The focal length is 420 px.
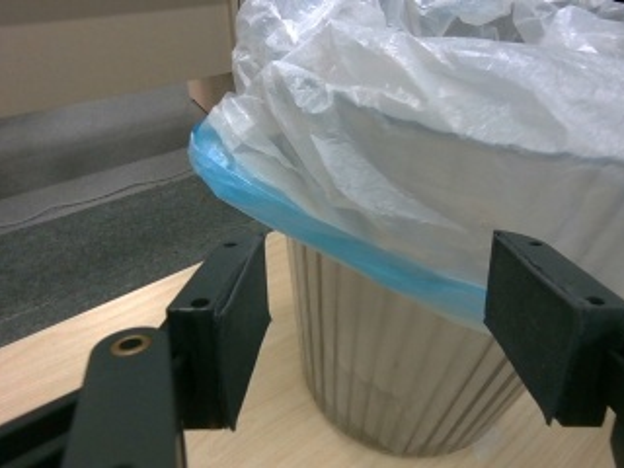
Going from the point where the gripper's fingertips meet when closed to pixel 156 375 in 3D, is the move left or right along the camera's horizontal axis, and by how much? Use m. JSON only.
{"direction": "left", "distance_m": 0.040}

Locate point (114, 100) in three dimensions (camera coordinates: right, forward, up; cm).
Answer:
(-93.2, 208.0, 63.3)

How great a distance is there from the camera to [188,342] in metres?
0.073

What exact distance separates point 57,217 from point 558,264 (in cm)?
160.4

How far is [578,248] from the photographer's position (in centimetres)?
13.7

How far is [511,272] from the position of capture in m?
0.087

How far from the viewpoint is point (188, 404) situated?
0.076 meters

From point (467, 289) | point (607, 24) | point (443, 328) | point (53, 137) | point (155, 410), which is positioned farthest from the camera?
point (53, 137)

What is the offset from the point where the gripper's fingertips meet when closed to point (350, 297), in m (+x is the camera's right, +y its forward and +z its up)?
(-0.001, 0.086, -0.022)

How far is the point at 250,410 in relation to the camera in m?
0.315

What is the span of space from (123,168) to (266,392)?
5.024 ft

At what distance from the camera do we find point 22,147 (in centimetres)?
173.7

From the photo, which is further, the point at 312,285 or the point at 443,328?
the point at 312,285

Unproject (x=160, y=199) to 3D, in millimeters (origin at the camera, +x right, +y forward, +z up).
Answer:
(-521, 1515, 118)

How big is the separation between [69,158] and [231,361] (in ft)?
6.160

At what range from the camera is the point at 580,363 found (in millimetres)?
68

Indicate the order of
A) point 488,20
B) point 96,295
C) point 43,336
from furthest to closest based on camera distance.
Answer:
1. point 96,295
2. point 43,336
3. point 488,20

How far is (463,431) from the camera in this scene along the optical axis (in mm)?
258

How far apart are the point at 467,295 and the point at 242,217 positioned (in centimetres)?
133.3

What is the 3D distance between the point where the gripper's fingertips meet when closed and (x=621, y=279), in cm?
9.8

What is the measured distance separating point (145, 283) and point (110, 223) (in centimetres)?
31.4

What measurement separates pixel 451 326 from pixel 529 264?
0.106m

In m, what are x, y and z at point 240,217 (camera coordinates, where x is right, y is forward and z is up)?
(-0.237, 1.454, 0.056)

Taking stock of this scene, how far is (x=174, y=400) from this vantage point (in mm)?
56

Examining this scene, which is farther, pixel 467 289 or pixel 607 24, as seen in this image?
pixel 607 24

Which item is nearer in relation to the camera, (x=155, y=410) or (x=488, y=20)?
(x=155, y=410)

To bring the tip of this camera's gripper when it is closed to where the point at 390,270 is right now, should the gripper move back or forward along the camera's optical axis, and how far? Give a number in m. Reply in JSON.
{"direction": "forward", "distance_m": 0.047}
